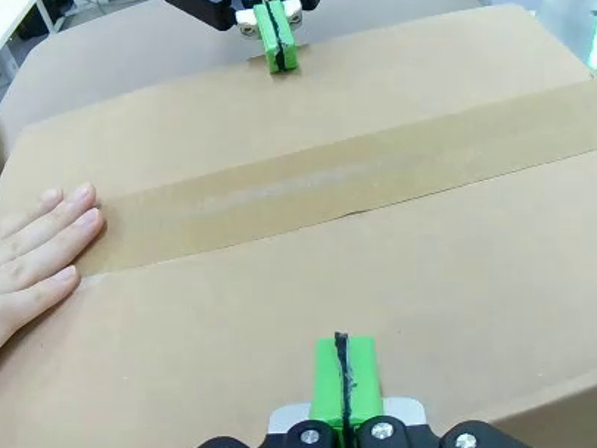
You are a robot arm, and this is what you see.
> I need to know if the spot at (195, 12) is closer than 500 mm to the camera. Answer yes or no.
Yes.
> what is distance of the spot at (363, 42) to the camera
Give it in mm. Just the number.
308
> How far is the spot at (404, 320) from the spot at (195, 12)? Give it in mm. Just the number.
231
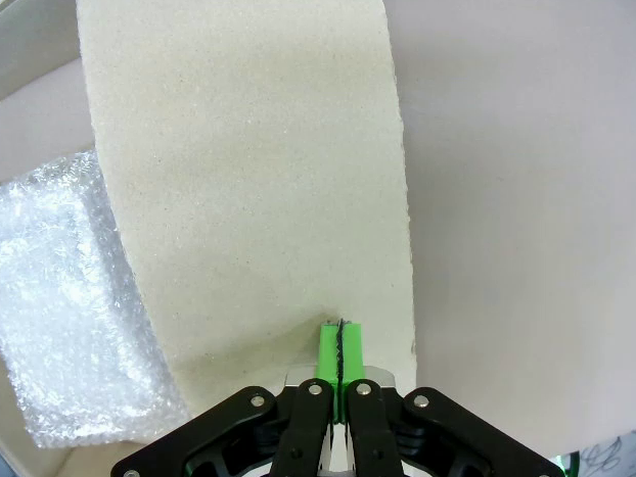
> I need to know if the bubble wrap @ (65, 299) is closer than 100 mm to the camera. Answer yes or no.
No.
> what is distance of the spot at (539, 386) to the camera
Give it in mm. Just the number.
243
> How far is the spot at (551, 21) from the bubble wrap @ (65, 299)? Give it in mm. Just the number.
374
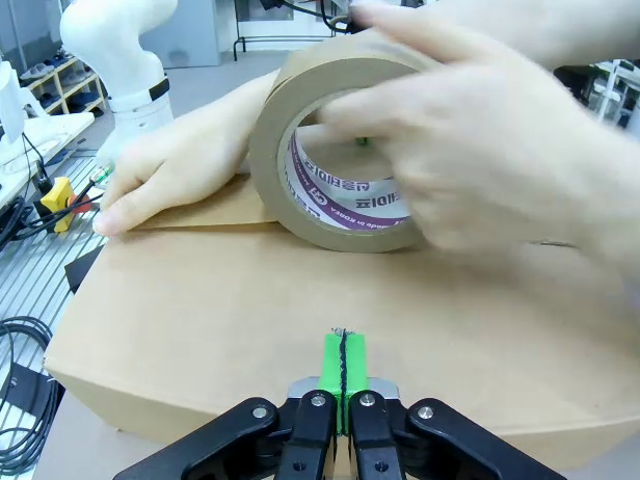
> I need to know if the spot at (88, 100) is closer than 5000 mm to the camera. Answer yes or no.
Yes.
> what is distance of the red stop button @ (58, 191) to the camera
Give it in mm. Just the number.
576
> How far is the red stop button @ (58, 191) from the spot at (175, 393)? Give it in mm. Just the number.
618
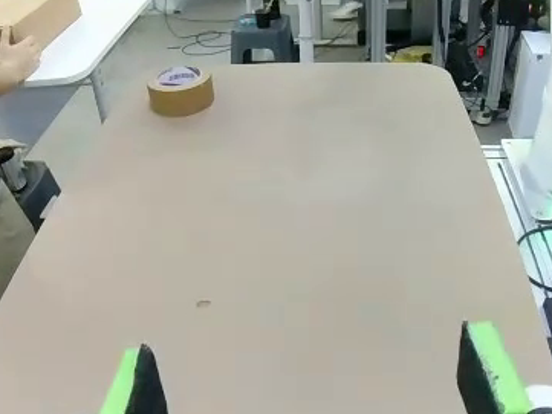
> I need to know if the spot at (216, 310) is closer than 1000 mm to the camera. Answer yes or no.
Yes.
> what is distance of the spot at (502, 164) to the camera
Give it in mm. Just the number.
982
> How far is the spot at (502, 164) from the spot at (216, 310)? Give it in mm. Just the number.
667
